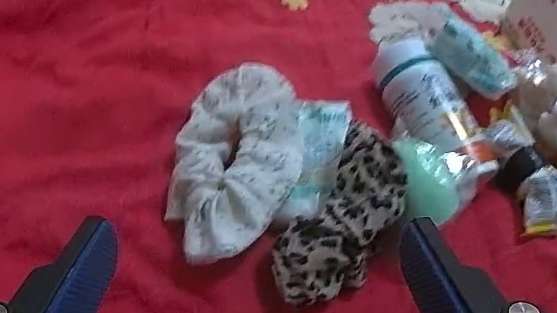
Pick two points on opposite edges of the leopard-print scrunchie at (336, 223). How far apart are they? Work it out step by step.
Actual size ≈ 9.4 cm
Edges: (291, 306), (392, 146)
Size in pixels = √((392 - 291)² + (306 - 146)²) = 189 px
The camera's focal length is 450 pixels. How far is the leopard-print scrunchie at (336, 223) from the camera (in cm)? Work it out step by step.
Depth = focal length · actual size / size in pixels = 450 · 9.4 / 189 = 22.4 cm
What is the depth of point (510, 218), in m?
0.258
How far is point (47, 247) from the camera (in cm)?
21.5
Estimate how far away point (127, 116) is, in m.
0.273
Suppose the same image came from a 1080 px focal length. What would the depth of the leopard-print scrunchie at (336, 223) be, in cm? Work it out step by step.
Depth = focal length · actual size / size in pixels = 1080 · 9.4 / 189 = 53.7 cm
